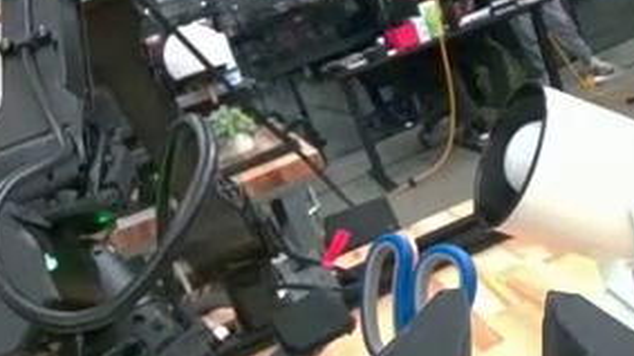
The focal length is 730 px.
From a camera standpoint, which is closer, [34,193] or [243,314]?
[34,193]

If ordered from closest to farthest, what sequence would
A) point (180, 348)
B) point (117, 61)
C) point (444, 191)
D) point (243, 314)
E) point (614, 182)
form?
1. point (180, 348)
2. point (614, 182)
3. point (117, 61)
4. point (243, 314)
5. point (444, 191)

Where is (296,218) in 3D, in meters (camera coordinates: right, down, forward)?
(-0.043, 0.102, 1.871)

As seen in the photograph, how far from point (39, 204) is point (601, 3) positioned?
15.824 feet

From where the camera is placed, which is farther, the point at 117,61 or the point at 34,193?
the point at 117,61

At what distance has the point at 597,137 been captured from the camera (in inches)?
17.85

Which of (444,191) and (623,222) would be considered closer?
(623,222)

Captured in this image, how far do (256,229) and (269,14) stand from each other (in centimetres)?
408.0

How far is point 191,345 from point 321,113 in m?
4.365

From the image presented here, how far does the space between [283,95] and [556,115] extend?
4.279 metres

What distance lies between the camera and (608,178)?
44.8 centimetres

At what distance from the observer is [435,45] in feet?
13.574

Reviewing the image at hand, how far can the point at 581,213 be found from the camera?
1.488 feet

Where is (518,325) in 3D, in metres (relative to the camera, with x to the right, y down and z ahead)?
(0.171, 0.126, 0.598)

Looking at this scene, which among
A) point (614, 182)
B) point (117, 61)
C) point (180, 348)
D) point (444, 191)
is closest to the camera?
point (180, 348)

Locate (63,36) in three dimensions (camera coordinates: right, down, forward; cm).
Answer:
(-15.6, -8.8, 49.6)

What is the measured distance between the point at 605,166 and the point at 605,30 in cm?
463.0

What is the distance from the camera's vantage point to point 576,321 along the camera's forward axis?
8.9 centimetres

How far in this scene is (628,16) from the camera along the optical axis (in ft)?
15.161

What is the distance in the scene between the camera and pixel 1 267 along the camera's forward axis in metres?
0.345

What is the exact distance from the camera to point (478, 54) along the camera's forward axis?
4.188m

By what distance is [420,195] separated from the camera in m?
3.660

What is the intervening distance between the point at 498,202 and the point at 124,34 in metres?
0.315
